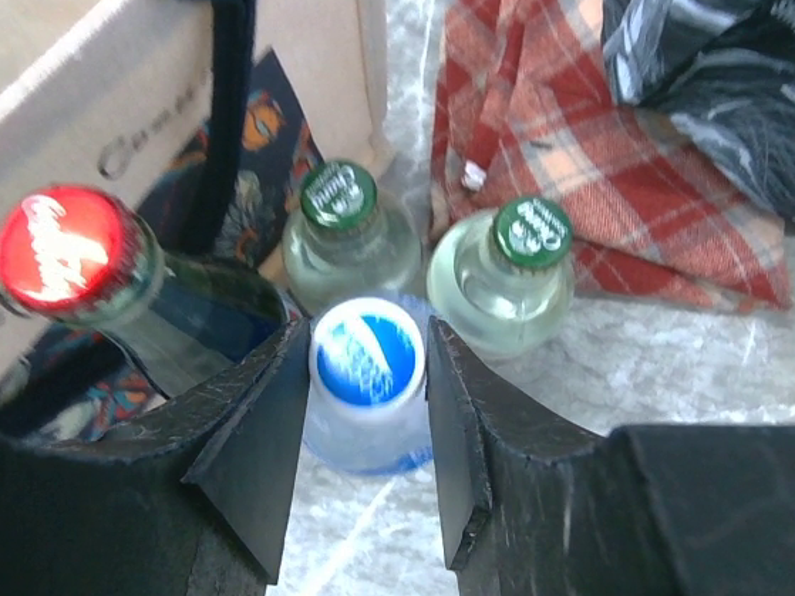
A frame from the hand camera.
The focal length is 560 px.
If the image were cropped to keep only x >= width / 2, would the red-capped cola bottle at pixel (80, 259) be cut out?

yes

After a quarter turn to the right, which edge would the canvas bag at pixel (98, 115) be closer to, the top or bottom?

top

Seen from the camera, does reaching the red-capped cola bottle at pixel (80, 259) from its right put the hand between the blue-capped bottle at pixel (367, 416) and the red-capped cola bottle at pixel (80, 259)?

yes

